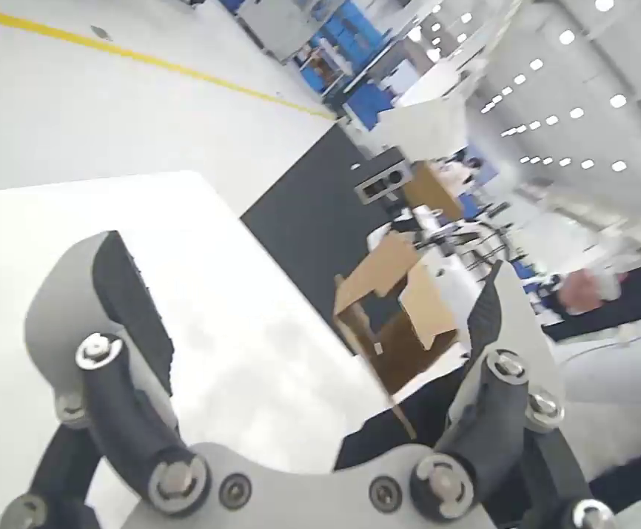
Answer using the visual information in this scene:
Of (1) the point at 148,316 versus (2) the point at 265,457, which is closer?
(1) the point at 148,316

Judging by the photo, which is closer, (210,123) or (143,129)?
(143,129)

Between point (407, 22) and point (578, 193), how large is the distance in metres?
4.73

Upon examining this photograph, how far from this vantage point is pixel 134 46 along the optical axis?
7.433ft

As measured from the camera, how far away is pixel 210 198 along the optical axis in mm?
753

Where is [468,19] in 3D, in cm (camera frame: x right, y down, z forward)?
(283.2, -465.6, 639.3)

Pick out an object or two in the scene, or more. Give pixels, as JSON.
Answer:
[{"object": "carton", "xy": [391, 311]}]

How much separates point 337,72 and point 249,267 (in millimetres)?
6508

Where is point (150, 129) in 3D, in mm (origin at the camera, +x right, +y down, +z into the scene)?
(-947, -753, 1886)

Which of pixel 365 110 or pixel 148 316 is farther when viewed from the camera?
pixel 365 110

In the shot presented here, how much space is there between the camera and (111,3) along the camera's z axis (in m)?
2.37

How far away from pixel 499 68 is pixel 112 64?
731.9cm

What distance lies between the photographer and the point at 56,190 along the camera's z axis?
0.47 meters

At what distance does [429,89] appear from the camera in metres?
6.81

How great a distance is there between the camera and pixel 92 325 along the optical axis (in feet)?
0.25

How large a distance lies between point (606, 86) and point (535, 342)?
810.3cm

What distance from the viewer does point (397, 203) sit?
43.4cm

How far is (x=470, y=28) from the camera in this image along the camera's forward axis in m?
6.44
